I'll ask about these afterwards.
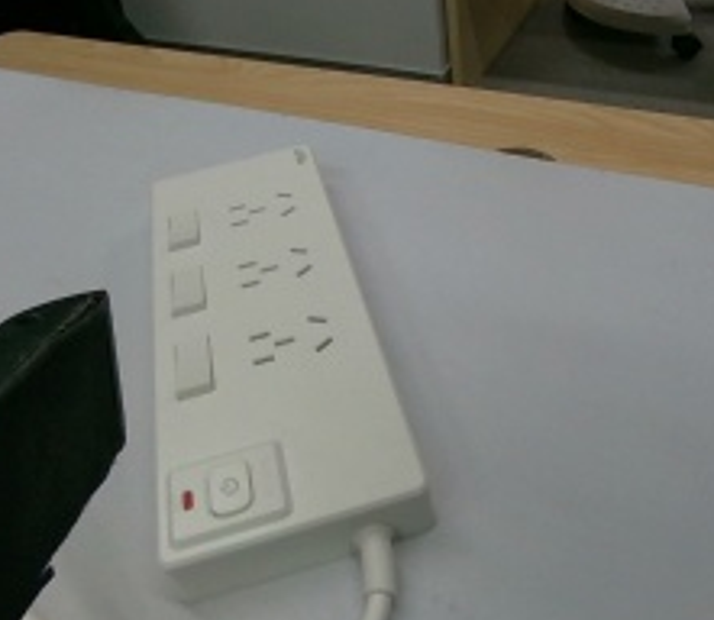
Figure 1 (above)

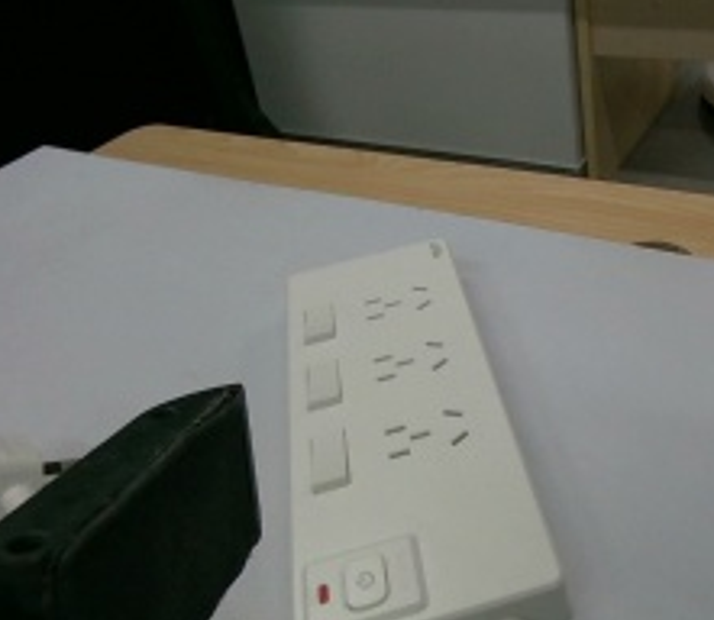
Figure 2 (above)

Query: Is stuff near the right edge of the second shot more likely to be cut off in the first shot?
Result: no
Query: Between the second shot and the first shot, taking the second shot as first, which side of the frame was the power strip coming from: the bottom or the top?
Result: the bottom
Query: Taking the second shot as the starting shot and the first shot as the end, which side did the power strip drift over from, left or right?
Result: right
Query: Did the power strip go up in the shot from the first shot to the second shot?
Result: no
